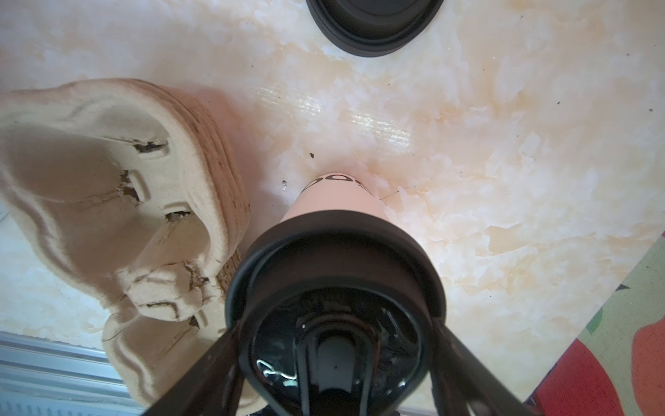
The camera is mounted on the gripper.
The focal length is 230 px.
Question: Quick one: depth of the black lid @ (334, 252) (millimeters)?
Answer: 73 mm

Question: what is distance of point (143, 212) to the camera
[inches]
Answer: 6.3 in

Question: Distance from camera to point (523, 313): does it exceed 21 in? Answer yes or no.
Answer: no

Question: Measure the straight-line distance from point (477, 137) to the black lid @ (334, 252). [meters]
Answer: 0.164 m

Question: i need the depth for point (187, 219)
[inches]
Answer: 6.2 in

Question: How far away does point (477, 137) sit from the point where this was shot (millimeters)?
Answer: 180 mm

